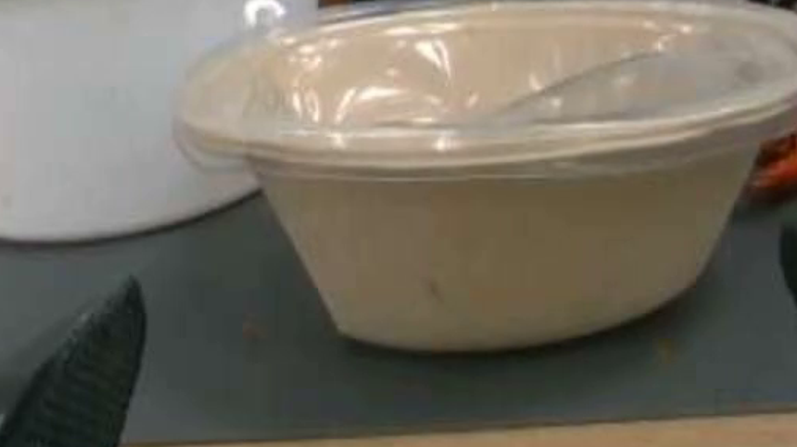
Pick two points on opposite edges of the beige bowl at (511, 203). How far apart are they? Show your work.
Real span: about 12.1 cm
Edge pixels: (500, 4), (520, 344)
Span in pixels = sqrt((520 - 500)^2 + (344 - 4)^2) = 341 px
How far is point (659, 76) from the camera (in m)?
0.267
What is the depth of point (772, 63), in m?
0.239
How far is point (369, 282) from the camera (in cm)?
22.1
